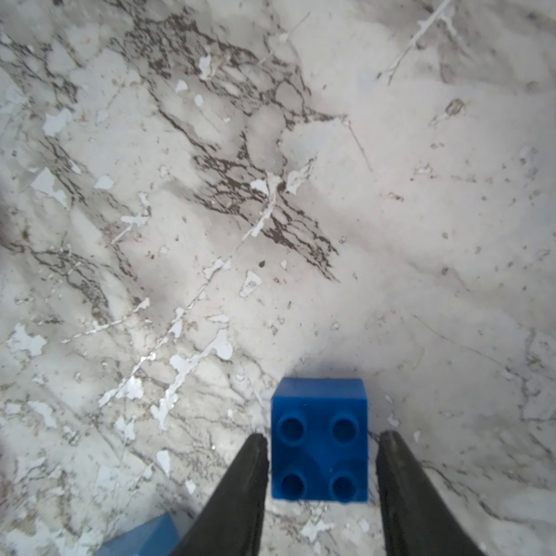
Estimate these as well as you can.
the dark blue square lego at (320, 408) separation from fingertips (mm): 13
